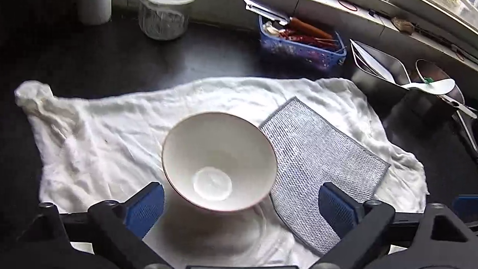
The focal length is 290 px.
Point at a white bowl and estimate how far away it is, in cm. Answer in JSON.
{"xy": [221, 163], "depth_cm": 32.0}
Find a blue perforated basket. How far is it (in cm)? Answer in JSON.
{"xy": [323, 59], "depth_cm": 49.6}
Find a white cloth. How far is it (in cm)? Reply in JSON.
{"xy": [99, 150], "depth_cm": 30.7}
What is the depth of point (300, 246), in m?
0.296
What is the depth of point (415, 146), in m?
0.464
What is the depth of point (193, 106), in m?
0.391
